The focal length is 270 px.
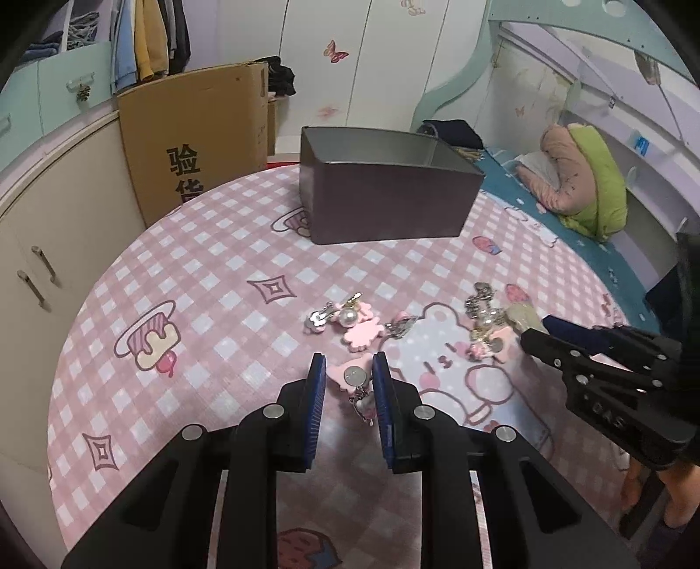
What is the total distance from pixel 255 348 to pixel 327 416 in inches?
2.15

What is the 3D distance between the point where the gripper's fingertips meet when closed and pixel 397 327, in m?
0.046

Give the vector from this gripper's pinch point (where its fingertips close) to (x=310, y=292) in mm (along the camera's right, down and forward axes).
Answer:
(-26, -35, 43)

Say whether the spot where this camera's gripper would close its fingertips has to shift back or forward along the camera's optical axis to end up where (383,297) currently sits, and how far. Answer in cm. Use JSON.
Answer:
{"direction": "forward", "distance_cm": 4.9}

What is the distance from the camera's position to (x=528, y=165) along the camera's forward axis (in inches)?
45.93

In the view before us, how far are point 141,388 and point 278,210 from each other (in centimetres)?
18.2

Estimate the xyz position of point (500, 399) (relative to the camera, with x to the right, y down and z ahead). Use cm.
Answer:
(9.1, 6.5, 13.8)

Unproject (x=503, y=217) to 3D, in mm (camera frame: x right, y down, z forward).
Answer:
(189, -95, 290)

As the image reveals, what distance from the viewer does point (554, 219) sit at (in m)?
1.046

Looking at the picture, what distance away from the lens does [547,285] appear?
8.58 inches

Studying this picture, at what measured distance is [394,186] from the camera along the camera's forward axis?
18.0 centimetres

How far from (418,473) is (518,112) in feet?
6.632

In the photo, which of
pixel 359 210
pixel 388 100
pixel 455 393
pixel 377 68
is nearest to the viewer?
pixel 455 393

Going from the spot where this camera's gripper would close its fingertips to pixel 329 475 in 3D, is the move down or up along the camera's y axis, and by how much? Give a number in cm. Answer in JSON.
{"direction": "down", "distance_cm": 4.9}

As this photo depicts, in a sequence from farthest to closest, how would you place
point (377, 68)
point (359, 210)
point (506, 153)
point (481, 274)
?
point (506, 153) → point (377, 68) → point (481, 274) → point (359, 210)

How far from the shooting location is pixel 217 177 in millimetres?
708

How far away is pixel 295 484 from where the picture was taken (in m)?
0.099

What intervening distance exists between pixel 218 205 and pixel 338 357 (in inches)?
7.42

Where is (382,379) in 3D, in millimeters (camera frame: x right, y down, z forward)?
(11, 32, 98)

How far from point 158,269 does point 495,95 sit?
6.146 ft

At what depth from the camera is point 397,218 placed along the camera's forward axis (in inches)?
8.06

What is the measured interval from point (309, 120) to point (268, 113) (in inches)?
15.95

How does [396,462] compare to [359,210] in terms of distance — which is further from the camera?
[359,210]

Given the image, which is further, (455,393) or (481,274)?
(481,274)

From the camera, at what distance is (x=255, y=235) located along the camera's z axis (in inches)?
8.03

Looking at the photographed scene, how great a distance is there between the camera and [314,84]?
42.43 inches

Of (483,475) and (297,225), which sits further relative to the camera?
(297,225)
